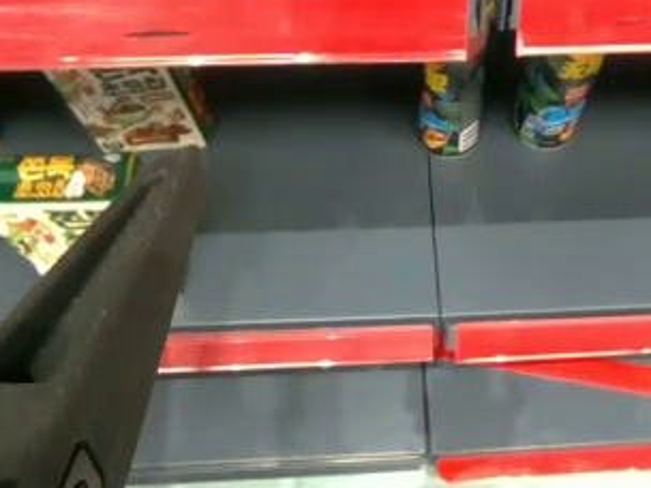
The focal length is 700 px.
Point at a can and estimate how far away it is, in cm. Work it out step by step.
Position in the image: (559, 75)
Endpoints: (522, 83), (584, 108)
Size in pixels = sqrt((584 - 522)^2 + (108 - 83)^2) = 67 px
Real size ≈ 6.1 cm
Depth = focal length * real size / size in pixels = 700 * 6.1 / 67 = 63.7 cm
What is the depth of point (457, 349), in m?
0.620
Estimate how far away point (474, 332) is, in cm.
60.4
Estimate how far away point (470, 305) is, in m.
0.599
